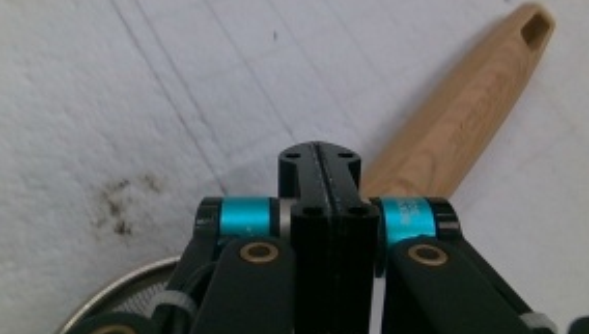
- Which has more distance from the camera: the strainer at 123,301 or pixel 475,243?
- Pixel 475,243
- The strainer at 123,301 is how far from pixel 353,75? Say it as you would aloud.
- Nine centimetres
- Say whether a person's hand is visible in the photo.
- No, there's no hand in view.
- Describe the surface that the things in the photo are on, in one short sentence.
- It is a whitish surface with faint lines and a few dark smudges.
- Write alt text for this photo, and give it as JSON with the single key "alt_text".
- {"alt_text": "A black gripper with teal parts above a pale surface, with a wood-coloured handle behind it and the rim of a metal mesh strainer at the lower left."}
